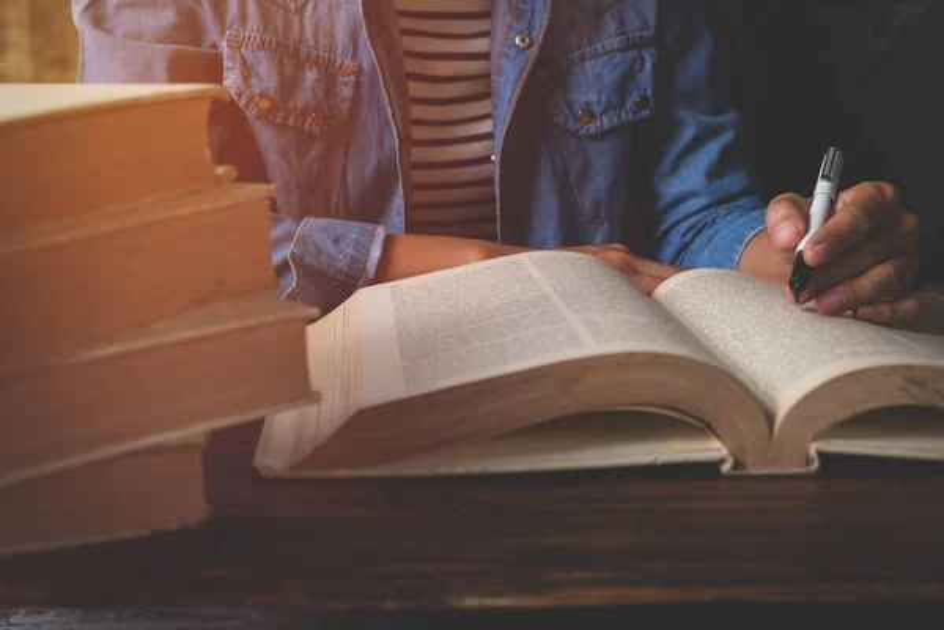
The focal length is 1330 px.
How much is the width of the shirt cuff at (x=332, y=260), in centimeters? 6.7 centimeters
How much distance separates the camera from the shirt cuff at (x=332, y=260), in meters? 1.005 meters
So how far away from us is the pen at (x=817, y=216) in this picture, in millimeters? 875 millimeters
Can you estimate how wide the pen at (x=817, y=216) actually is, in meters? 0.011 meters
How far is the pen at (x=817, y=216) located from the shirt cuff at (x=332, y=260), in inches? 14.1 inches
